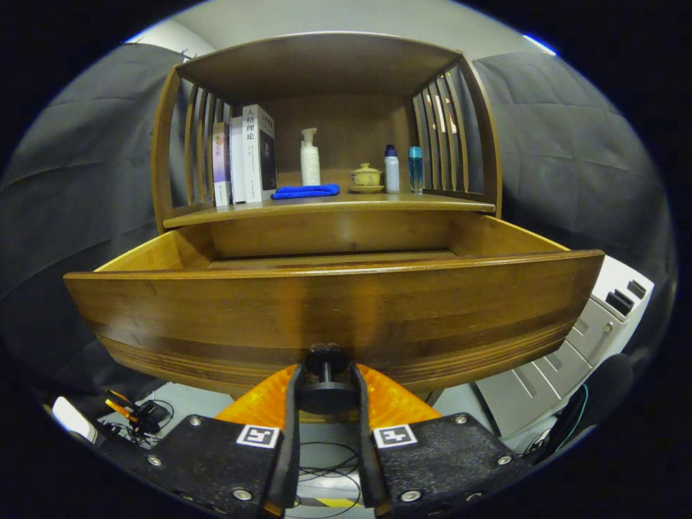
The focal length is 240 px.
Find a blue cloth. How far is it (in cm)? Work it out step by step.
Location: (293, 192)
Endpoints: (273, 193), (339, 189)
Apparent size = √((339 - 273)² + (193 - 189)²) = 66 px
Physical size ≈ 14.4 cm
Distance from the camera = focal length × physical size / apparent size = 240 × 14.4 / 66 = 52.4 cm
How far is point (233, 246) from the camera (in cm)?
43.3
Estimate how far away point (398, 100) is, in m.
0.49
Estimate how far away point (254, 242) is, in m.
0.43
